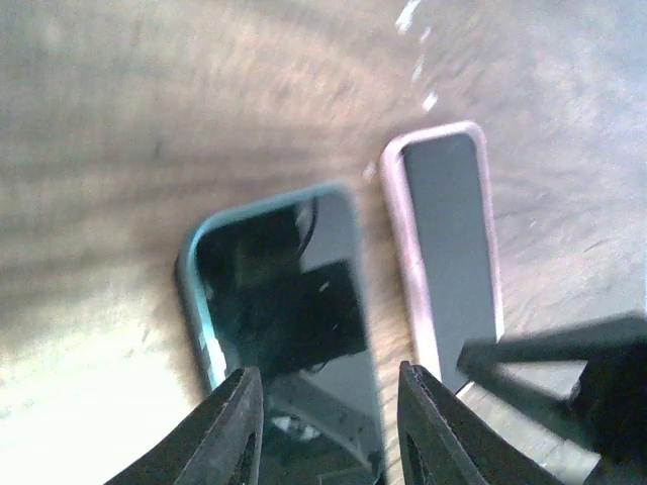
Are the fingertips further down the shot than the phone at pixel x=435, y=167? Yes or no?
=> Yes.
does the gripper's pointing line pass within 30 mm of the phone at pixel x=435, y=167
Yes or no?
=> no
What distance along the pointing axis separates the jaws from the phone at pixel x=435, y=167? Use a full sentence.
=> Moving straight along its axis, the tool tip reaches the level of the phone at pixel x=435, y=167 after 131 mm.
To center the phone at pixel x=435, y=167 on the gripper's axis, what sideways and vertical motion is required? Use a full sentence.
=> The in-plane displacement from the gripper axis to the phone at pixel x=435, y=167 amounts to 55 mm right and 22 mm up.
